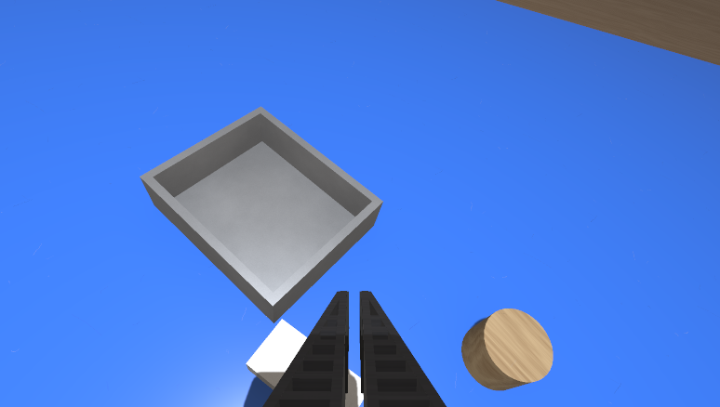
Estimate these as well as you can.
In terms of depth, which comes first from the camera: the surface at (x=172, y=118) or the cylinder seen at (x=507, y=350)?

The cylinder seen at (x=507, y=350) sits closer.

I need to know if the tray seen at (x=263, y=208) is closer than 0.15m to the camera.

No

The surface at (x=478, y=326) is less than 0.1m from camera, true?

No

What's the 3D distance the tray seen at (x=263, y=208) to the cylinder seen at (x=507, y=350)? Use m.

Straight line: 0.210m.

